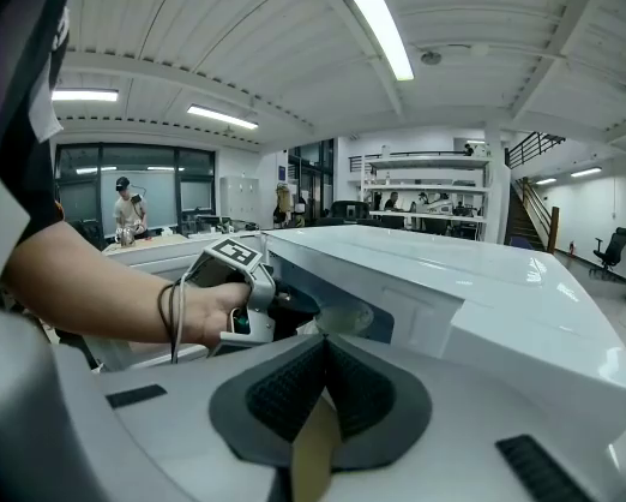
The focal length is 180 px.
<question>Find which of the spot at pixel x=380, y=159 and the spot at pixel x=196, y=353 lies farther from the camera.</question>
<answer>the spot at pixel x=380, y=159</answer>
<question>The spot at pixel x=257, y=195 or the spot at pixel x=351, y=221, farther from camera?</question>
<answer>the spot at pixel x=257, y=195</answer>
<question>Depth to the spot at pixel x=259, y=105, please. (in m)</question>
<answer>2.37 meters</answer>
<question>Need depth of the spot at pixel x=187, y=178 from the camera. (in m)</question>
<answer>3.57 meters</answer>
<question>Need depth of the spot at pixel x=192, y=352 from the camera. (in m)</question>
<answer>0.30 meters</answer>
